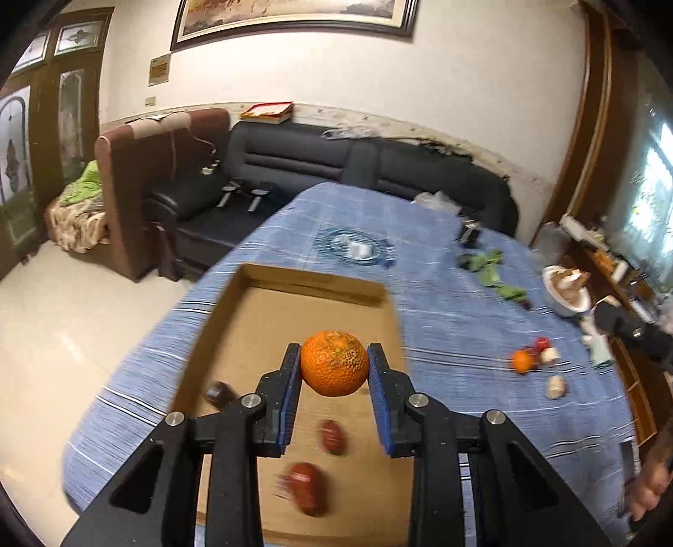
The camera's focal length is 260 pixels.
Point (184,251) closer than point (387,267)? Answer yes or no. No
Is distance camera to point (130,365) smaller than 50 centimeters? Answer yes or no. Yes
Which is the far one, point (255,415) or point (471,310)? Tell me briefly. Point (471,310).
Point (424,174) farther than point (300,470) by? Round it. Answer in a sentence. My estimate is 110 centimeters.
